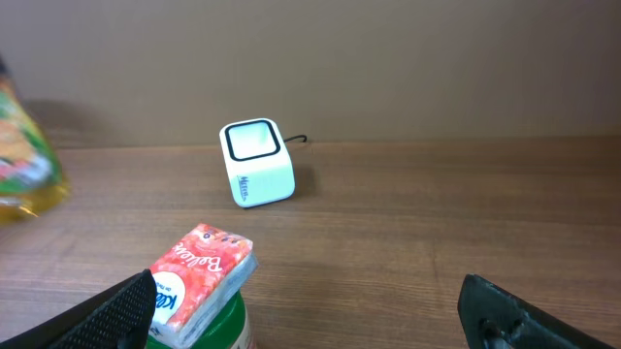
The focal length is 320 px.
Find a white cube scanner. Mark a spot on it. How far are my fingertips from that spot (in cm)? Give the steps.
Where the fingertips would meet: pixel (306, 289), depth ≈ 9.5 cm
White cube scanner: pixel (257, 160), depth ≈ 43.2 cm
Forward = object depth - fingertip depth = 43.2 - 9.5 = 33.7 cm
Right of the fingertips ≈ -6.8 cm
Down from the fingertips ≈ -5.3 cm
Straight-line distance = sqrt(forward^2 + right^2 + down^2) = sqrt(33.7^2 + (-6.8)^2 + (-5.3)^2) = 34.8 cm
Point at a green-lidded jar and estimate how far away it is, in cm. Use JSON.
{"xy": [227, 334], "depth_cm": 19.2}
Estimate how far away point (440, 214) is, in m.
0.393
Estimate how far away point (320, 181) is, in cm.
48.9
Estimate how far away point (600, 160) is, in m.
0.472
